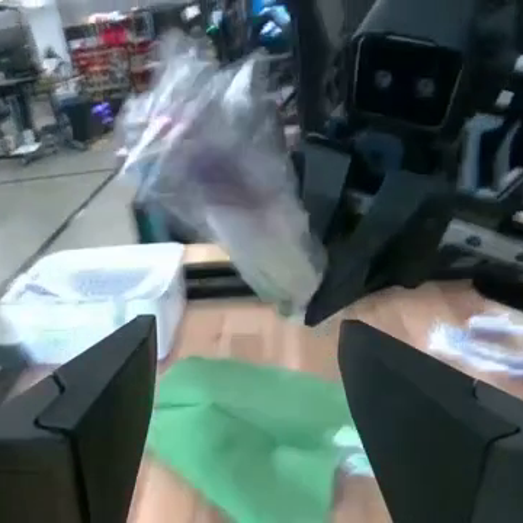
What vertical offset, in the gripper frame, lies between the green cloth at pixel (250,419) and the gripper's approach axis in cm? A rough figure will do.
22 centimeters down
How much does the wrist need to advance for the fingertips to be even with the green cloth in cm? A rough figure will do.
around 25 centimeters
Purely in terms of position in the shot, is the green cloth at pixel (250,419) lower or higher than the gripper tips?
lower
